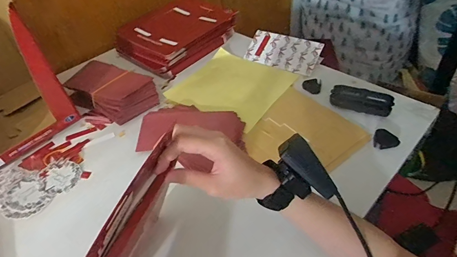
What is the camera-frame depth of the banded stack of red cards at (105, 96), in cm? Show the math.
Opposite edges: (68, 79), (155, 106)
Actual span parallel to the image plane ≈ 19.6 cm
Span in the image = sqrt((155 - 68)^2 + (106 - 79)^2) = 91 px
Focal length ≈ 310 px
Distance from the camera = focal length * actual span / span in the image = 310 * 19.6 / 91 = 66.8 cm
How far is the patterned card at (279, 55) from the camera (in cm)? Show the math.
Opposite edges: (250, 43), (321, 61)
Actual span parallel to the image plane ≈ 17.4 cm
Span in the image = sqrt((321 - 250)^2 + (61 - 43)^2) = 73 px
Distance from the camera = focal length * actual span / span in the image = 310 * 17.4 / 73 = 73.9 cm
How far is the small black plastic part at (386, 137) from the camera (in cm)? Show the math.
Opposite edges: (373, 141), (400, 141)
Actual span parallel to the image plane ≈ 4.7 cm
Span in the image = 400 - 373 = 27 px
Distance from the camera = focal length * actual span / span in the image = 310 * 4.7 / 27 = 54.0 cm
